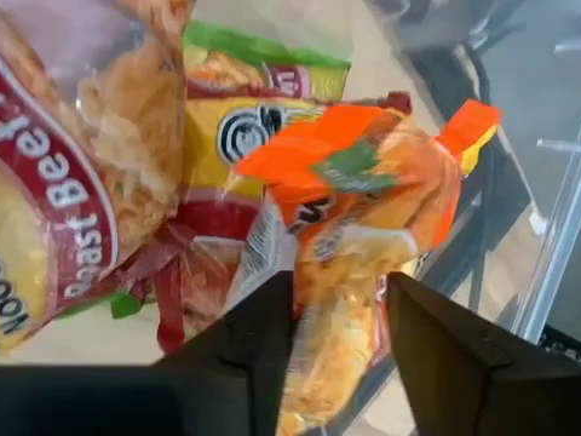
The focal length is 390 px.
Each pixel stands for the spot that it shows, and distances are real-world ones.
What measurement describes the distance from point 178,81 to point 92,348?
18.0 centimetres

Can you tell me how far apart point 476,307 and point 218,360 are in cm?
38.7

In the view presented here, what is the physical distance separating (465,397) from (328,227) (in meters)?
0.047

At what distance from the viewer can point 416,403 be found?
0.084 meters

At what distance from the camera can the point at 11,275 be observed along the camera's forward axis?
0.110 m

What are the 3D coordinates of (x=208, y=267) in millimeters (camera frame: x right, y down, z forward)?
(-32, 20, 158)

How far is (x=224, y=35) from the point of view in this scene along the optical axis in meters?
0.183

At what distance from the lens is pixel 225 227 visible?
0.151m

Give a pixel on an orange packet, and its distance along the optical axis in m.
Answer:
(364, 206), 0.096 m

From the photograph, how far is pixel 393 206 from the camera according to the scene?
0.095 m

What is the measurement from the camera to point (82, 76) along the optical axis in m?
0.096

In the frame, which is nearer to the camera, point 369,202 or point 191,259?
point 369,202

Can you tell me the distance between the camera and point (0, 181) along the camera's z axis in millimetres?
97

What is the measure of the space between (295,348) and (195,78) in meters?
0.111

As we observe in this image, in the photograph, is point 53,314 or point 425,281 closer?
point 53,314

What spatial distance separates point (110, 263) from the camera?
0.123 m

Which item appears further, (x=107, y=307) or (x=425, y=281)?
(x=425, y=281)

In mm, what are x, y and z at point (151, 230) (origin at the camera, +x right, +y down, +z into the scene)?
(-44, 4, 126)

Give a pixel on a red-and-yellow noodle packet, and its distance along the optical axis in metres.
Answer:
(27,206), 0.103 metres
